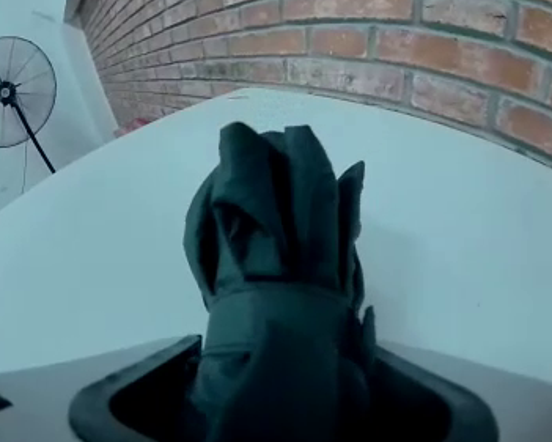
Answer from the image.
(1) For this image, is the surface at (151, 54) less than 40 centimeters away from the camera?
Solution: no
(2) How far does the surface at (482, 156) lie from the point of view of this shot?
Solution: It's roughly 22.8 centimeters from the lens.
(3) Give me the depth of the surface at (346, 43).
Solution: 31.2 centimeters.
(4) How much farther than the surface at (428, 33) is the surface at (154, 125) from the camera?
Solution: The surface at (154, 125) is 17.9 centimeters farther back.
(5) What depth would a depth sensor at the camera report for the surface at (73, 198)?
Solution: The camera is 26.1 centimeters from the surface at (73, 198).
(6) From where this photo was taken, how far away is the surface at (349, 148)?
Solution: Around 26.4 centimeters.
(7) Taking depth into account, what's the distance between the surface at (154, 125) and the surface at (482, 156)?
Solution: approx 52.0 centimeters
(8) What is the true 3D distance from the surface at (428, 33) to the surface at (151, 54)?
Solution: Somewhere around 96.8 centimeters.
